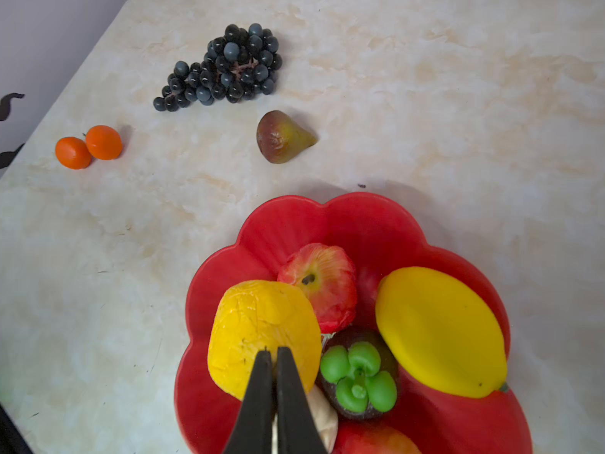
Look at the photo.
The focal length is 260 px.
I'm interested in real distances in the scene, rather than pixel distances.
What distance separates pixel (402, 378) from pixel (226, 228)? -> 0.217m
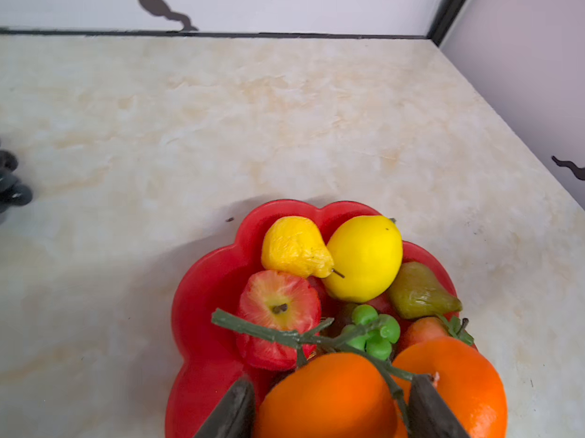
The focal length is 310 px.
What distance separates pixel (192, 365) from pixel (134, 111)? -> 0.281m
